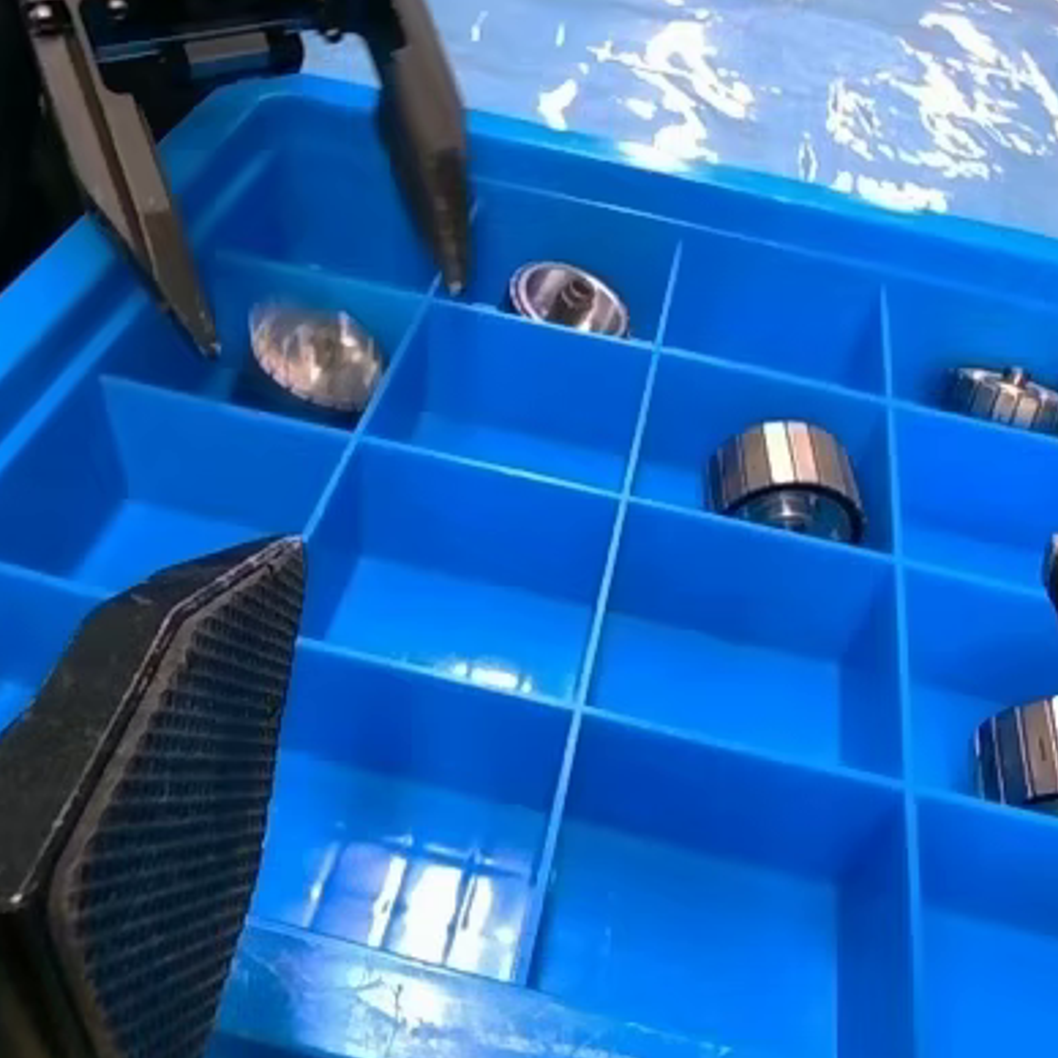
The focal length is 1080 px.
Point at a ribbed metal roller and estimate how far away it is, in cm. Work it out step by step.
Position in the image: (778, 475)
Edge pixels: (714, 459), (858, 490)
Size in the image = √((858 - 714)² + (490 - 459)²) = 147 px
Actual size ≈ 3.2 cm
Depth = focal length × actual size / size in the image = 1080 × 3.2 / 147 = 23.5 cm
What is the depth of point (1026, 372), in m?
0.280
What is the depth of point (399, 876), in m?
0.184
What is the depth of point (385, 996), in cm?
12.1
